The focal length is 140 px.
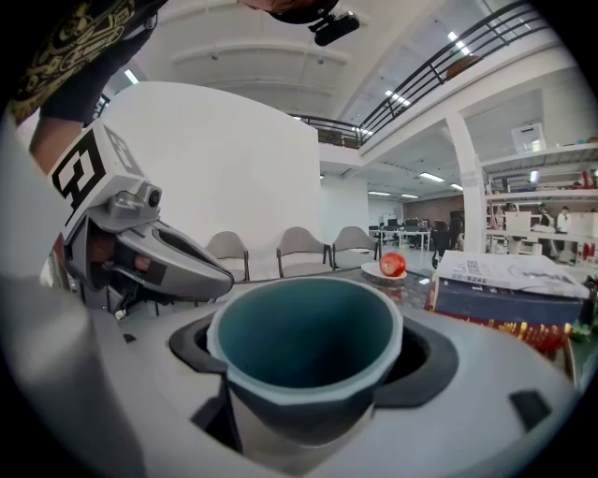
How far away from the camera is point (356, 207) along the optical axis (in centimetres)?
471.7

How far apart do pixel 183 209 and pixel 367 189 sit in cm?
568.2

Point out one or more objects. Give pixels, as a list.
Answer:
- cup [304,345]

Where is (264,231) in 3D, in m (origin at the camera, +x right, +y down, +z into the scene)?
(-0.364, -0.079, 1.460)

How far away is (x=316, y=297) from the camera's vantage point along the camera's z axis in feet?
0.30

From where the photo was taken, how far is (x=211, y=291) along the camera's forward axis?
0.11m

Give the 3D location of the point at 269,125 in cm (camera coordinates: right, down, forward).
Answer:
(-34.0, -131.2, 135.8)

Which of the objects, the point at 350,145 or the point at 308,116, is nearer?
the point at 308,116

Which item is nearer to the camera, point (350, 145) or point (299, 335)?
point (299, 335)

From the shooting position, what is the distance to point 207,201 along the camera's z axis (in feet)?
4.22

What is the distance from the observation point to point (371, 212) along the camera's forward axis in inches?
225.65

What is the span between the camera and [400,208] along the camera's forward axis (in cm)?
567.2

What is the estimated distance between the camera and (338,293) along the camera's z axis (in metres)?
0.09

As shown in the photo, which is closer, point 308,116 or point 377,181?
point 308,116

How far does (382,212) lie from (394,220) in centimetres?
63.6

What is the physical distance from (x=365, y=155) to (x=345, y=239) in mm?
2816

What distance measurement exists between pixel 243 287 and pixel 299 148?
161.2 cm

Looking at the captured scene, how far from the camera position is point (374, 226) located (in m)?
5.76
